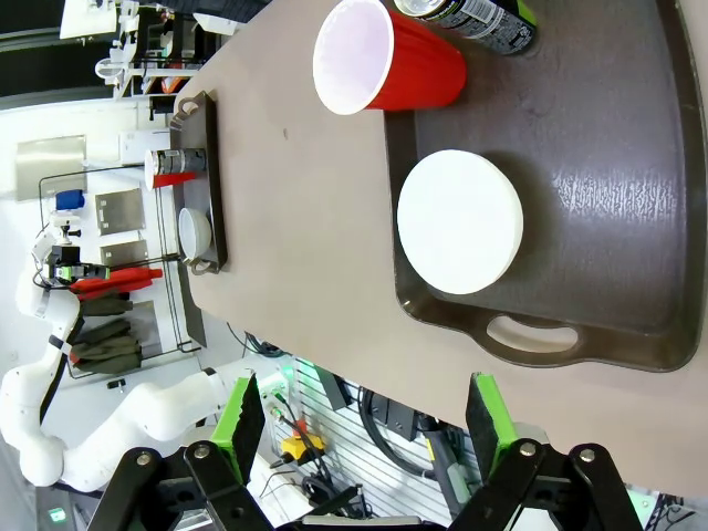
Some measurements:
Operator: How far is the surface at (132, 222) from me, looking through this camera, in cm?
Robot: About 385.7 centimetres.
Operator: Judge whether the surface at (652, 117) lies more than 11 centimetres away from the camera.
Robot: Yes.
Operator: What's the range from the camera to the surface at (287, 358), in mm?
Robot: About 990 millimetres.
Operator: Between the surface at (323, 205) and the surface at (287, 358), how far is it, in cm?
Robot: About 57.2 centimetres.
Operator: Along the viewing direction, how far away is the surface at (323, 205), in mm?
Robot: About 525 millimetres.
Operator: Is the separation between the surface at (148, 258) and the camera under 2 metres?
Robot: No.
